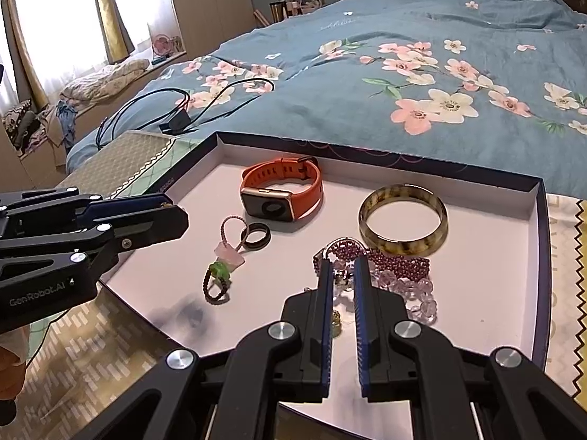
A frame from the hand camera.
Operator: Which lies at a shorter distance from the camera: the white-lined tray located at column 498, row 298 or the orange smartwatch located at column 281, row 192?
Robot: That would be the white-lined tray.
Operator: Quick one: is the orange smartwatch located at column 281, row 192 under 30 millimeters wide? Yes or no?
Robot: No
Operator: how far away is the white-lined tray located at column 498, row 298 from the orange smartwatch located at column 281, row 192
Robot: About 16.0 centimeters, straight-line.
